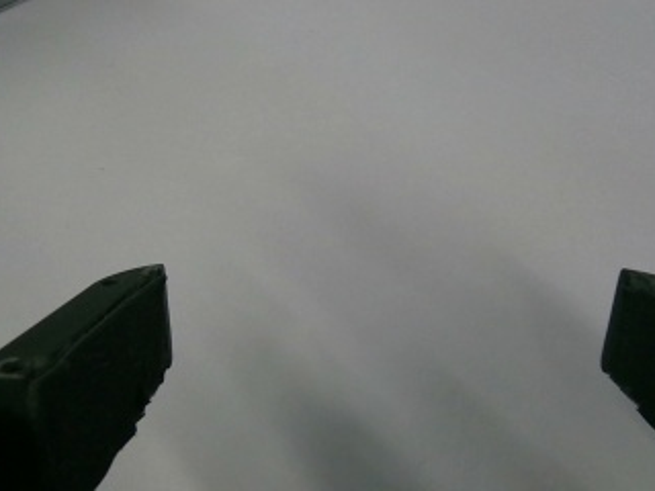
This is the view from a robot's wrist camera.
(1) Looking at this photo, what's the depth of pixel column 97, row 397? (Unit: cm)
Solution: Maybe 6.6 cm.
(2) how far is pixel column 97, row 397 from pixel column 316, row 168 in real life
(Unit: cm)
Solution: Just about 13.0 cm.
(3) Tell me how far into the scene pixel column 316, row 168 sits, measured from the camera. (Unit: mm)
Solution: Close to 181 mm.
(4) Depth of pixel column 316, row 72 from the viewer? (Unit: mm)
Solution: 214 mm from the camera.
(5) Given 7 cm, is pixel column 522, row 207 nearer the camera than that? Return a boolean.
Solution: False
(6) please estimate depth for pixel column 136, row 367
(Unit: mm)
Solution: Pixel column 136, row 367 sits about 76 mm away.
